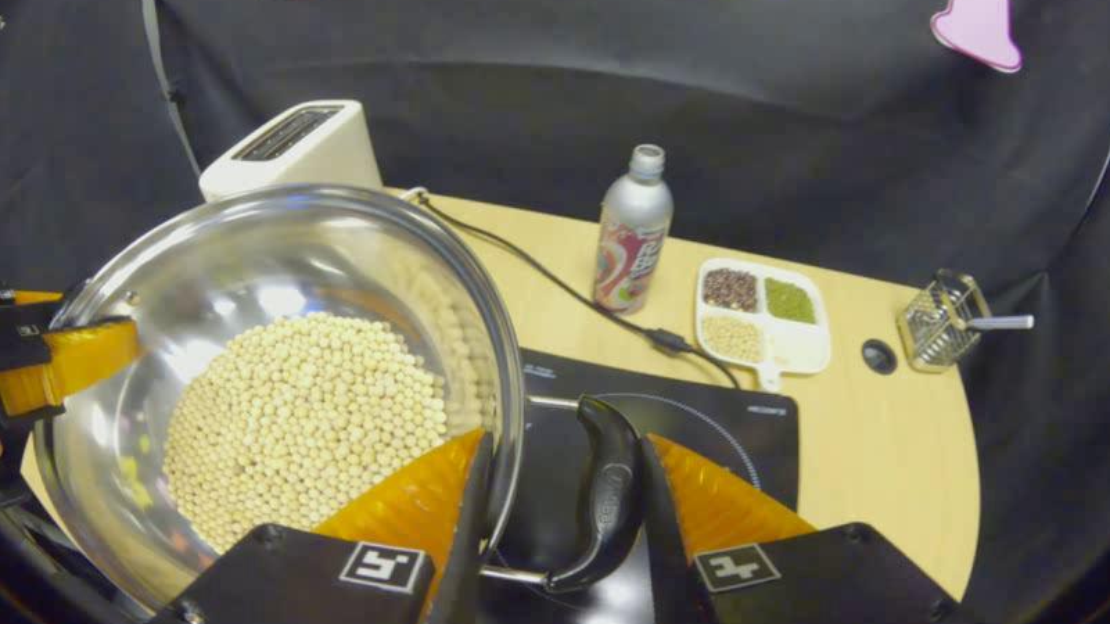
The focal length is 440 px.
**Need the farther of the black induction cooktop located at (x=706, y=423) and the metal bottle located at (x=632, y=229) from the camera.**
the metal bottle

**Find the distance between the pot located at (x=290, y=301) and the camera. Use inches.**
9.2 inches

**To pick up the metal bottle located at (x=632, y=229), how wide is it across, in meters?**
0.061 meters

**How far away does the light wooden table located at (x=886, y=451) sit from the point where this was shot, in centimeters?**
31.2 centimeters

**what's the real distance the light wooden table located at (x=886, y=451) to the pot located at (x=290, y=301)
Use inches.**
20.7 inches

